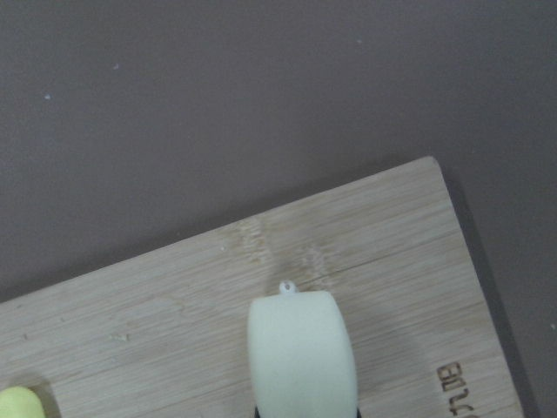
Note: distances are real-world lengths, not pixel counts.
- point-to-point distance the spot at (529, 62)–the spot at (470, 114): 37 mm
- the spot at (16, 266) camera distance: 194 mm
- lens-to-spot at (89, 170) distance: 194 mm
